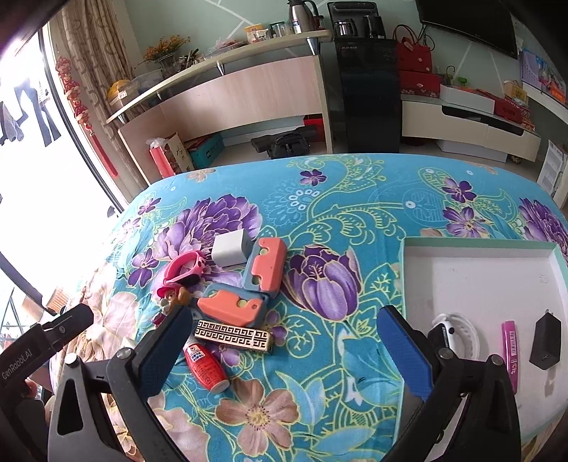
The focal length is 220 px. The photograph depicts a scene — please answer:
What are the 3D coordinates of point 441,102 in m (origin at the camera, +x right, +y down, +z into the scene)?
(0.949, -0.850, 0.830)

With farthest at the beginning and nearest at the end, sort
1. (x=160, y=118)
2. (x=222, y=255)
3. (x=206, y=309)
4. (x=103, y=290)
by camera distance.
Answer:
(x=160, y=118)
(x=103, y=290)
(x=222, y=255)
(x=206, y=309)

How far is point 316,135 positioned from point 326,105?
527 mm

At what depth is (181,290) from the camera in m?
0.22

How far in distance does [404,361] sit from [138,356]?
0.11m

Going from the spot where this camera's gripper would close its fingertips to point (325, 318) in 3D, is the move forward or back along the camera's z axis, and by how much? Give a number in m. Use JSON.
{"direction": "forward", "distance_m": 0.070}

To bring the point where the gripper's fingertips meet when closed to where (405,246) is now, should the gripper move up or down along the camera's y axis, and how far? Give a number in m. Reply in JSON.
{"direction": "up", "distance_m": 0.035}

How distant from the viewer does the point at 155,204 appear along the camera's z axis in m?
0.43

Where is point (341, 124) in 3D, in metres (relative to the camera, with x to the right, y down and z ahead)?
(0.383, -0.784, 1.233)

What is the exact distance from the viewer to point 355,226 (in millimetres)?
263

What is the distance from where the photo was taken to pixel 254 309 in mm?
201

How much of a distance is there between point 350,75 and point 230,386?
1269mm

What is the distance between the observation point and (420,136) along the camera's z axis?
1003mm

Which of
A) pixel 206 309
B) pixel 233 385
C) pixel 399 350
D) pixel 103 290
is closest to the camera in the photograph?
pixel 399 350

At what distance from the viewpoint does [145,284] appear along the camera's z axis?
27.9 cm

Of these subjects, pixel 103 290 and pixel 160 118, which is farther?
pixel 160 118

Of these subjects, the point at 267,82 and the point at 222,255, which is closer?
the point at 222,255

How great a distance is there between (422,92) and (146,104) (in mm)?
1973

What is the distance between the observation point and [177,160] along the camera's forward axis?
4.120ft

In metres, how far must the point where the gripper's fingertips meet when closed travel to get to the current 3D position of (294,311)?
0.09

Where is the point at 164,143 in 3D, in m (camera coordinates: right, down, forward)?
(-0.763, -0.648, 1.136)

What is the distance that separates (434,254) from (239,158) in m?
1.48

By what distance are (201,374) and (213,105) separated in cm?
158.1

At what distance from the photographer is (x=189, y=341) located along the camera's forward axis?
0.630 feet

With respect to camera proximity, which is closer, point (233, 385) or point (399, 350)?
point (399, 350)

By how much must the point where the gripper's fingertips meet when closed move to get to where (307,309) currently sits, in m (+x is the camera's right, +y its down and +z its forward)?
(0.024, 0.029, 0.081)

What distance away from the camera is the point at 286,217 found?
0.980ft
